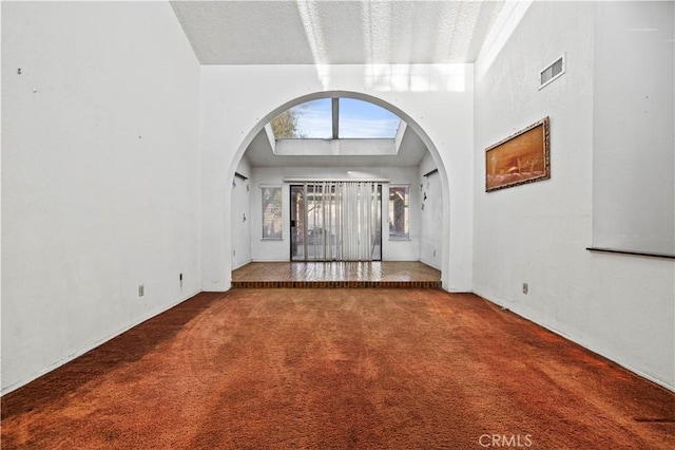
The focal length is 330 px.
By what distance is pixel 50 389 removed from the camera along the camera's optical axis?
1.91m

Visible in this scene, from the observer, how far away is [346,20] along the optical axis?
397 cm

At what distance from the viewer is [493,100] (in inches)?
160

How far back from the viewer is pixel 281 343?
2656mm

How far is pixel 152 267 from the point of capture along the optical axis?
3418mm

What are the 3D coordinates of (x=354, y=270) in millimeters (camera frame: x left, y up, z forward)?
(-330, -871, 6258)

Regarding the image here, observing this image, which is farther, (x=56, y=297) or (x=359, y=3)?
(x=359, y=3)

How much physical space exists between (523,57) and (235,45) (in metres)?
3.45

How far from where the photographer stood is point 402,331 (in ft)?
9.75

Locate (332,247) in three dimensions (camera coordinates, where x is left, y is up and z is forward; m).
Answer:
(0.12, -0.55, 8.06)

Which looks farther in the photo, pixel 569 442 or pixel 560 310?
pixel 560 310

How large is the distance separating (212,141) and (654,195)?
15.7ft

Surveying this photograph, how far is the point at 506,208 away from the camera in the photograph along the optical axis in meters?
3.72

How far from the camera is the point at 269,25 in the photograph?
4055mm

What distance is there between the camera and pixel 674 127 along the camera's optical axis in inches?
95.2

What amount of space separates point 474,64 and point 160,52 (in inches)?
157

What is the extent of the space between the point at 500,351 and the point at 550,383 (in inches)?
20.6

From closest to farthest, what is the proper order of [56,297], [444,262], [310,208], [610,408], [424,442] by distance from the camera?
[424,442], [610,408], [56,297], [444,262], [310,208]

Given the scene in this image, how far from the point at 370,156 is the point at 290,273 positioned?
3.22m

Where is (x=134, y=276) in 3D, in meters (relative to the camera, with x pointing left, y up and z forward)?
(1.92, -0.48, 3.11)

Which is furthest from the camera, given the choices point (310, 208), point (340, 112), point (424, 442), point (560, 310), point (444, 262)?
point (310, 208)

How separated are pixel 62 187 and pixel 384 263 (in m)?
6.11

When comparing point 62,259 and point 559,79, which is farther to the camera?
point 559,79
